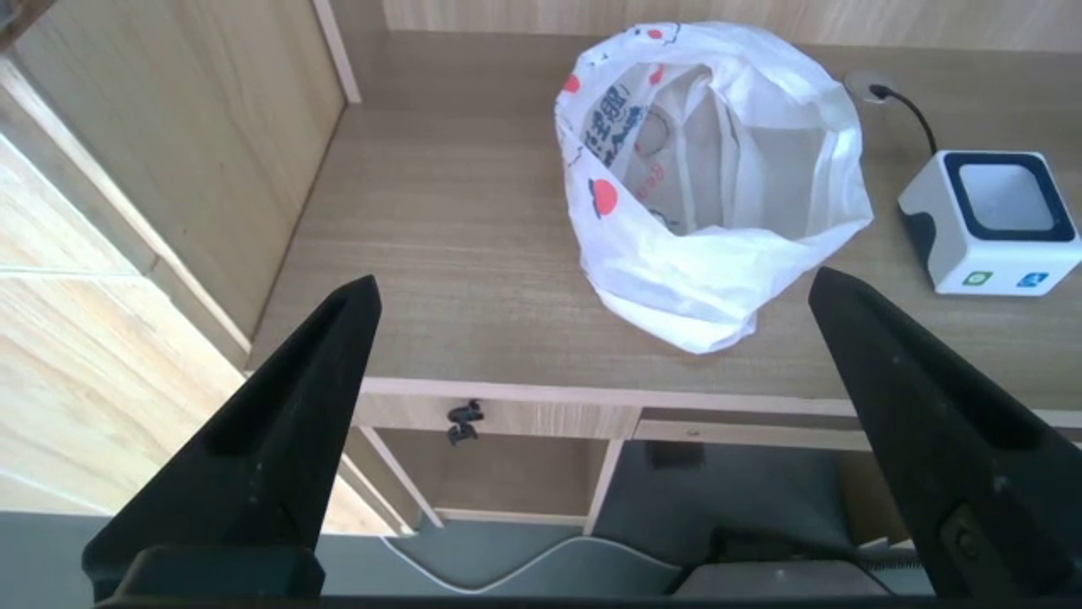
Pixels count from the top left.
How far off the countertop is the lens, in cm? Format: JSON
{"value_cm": 39.5}
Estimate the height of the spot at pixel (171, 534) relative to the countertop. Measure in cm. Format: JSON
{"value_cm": 32.0}
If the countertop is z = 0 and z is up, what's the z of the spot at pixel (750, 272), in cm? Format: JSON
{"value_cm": 6.9}
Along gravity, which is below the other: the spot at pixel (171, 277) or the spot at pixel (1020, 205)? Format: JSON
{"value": "spot at pixel (1020, 205)"}
